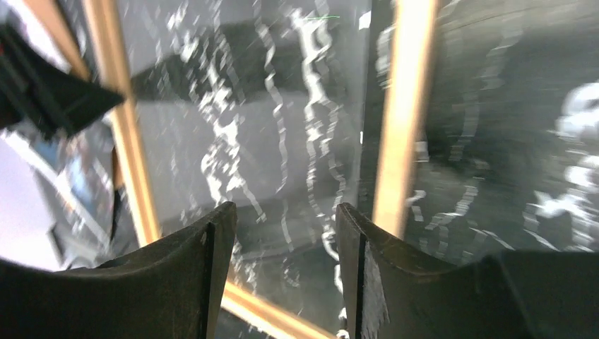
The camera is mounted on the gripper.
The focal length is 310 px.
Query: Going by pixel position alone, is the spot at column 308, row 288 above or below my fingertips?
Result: below
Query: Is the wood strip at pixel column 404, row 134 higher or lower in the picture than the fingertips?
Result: higher
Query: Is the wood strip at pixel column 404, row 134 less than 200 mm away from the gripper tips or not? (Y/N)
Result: Y
